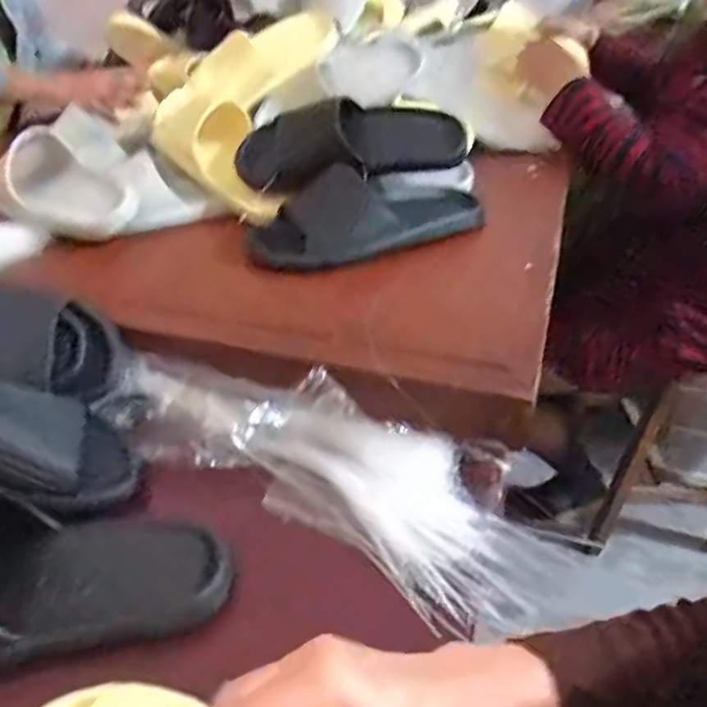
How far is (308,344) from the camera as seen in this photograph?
564 mm

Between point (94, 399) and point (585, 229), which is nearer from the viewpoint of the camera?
point (94, 399)

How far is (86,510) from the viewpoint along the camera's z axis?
1.551 feet

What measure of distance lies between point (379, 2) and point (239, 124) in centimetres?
62.8

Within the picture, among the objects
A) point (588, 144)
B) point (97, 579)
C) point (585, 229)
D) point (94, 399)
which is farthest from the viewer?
point (585, 229)

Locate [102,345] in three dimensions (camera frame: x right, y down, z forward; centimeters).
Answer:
(-23.8, -0.7, 58.0)

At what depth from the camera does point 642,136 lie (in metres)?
0.97

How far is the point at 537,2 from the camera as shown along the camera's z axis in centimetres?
230.6

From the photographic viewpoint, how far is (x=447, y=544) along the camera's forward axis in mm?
466

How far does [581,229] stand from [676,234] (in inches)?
6.38

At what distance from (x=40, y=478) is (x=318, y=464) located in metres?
0.21

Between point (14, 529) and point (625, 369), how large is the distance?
1200 mm

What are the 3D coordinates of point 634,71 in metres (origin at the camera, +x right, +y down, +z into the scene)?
(0.594, -0.596, 1.291)

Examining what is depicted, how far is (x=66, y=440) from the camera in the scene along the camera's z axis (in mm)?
481

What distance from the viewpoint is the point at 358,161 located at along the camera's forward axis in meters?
0.72

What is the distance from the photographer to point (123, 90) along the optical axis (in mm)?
1109

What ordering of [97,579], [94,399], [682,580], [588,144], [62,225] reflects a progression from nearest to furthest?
[97,579], [94,399], [62,225], [588,144], [682,580]

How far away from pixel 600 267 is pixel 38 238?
0.99m

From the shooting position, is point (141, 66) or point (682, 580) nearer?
point (141, 66)

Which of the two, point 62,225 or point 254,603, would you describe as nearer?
point 254,603

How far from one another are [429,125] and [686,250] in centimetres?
61.6

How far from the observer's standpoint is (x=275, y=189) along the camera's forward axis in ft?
2.54

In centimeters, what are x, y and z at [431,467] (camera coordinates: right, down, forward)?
(6.5, 9.6, 51.3)
